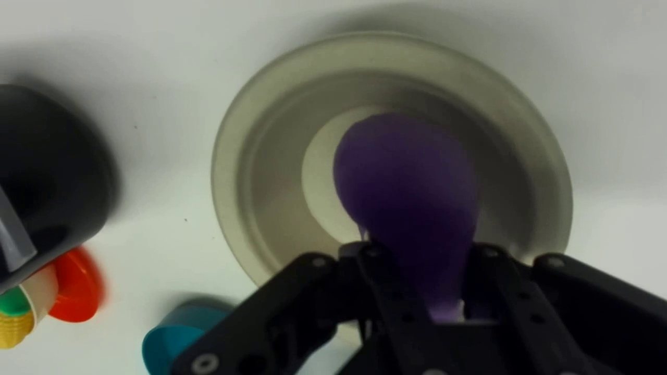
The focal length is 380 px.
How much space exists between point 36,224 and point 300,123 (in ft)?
0.47

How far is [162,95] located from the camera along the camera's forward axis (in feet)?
0.71

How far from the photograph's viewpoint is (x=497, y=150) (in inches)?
5.77

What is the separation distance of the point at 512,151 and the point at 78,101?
0.799ft

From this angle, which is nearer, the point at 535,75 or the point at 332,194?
the point at 535,75

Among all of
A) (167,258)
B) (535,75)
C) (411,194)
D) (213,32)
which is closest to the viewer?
(411,194)

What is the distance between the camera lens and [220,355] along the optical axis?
8.4cm

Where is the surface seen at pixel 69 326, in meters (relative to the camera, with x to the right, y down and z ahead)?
(-0.250, 0.129, 0.359)

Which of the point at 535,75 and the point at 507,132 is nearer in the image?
the point at 507,132

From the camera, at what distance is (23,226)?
17.5cm

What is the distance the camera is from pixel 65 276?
0.30 m

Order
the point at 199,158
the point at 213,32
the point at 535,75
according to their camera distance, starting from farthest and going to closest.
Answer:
the point at 199,158 → the point at 213,32 → the point at 535,75

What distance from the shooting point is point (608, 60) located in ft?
0.50

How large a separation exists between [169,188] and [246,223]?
0.286ft

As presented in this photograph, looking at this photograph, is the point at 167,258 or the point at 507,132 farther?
the point at 167,258

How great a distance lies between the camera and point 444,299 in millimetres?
137

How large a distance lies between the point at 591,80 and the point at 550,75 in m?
0.02

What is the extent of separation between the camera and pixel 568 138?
16.9cm

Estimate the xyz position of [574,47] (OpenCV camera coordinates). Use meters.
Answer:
(0.096, -0.057, 0.153)

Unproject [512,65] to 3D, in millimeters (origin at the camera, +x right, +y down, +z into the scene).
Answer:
(75, -52, 162)

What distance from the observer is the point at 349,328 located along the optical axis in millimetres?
198

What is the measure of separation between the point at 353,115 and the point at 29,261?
0.18 m
